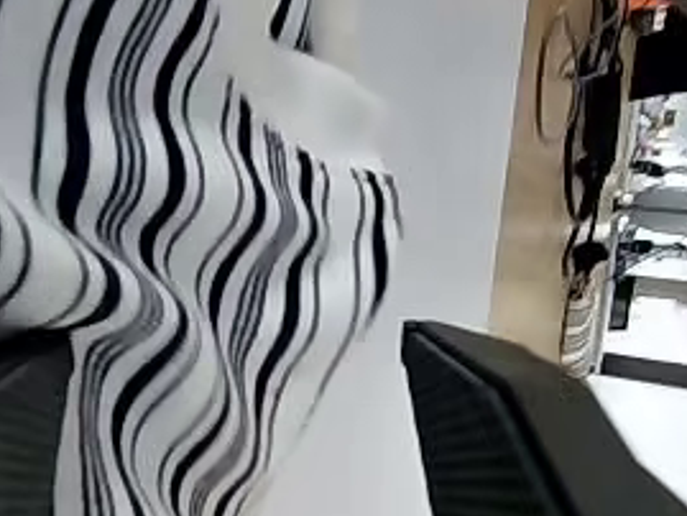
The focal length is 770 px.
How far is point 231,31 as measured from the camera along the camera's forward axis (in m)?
0.120

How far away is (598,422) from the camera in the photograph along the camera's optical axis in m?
0.075

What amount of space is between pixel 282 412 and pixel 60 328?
6.0cm

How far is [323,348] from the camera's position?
15.4 centimetres

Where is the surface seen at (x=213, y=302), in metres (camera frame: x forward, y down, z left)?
(0.131, 0.008, 0.022)

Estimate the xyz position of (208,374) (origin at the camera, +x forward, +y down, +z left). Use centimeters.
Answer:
(12.7, 1.9, 2.2)

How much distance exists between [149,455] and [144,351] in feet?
0.061

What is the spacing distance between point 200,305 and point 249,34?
0.045 meters

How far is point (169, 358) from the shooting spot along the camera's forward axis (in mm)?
118

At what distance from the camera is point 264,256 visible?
0.138 meters

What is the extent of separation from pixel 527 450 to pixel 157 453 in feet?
0.229

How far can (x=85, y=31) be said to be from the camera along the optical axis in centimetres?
9.5

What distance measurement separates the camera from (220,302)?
13.2 centimetres

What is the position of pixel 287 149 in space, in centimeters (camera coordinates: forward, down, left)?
(14.3, -2.0, 1.1)

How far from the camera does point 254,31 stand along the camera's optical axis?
125 millimetres

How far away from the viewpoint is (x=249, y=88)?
0.421 ft
